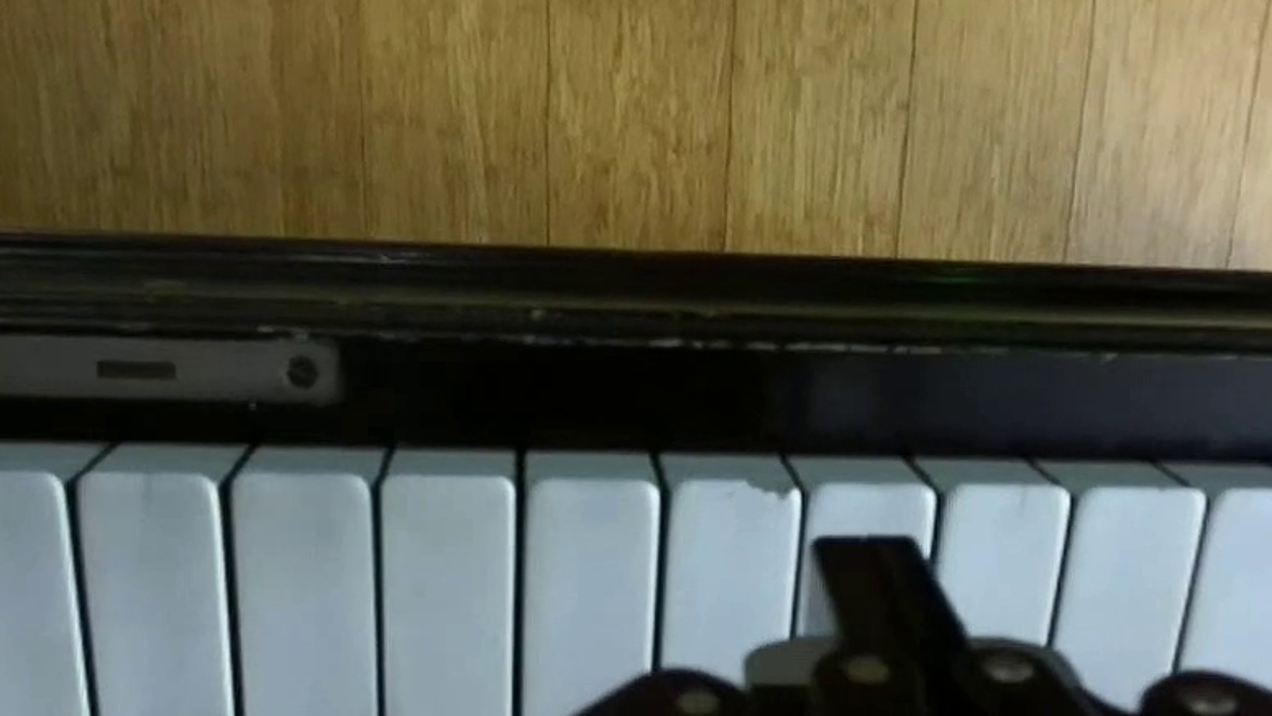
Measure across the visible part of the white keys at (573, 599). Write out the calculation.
Real size ≈ 2.3 cm
Endpoints: (521, 597), (655, 603)
Size in the image = sqrt((655 - 521)^2 + (603 - 597)^2) = 134 px
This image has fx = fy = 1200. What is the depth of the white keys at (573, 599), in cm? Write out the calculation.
Depth = focal length * real size / size in the image = 1200 * 2.3 / 134 = 20.6 cm
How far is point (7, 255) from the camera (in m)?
0.233
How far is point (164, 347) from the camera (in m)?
0.205
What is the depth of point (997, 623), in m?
0.212
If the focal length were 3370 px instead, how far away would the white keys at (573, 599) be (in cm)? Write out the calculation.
Depth = focal length * real size / size in the image = 3370 * 2.3 / 134 = 57.8 cm
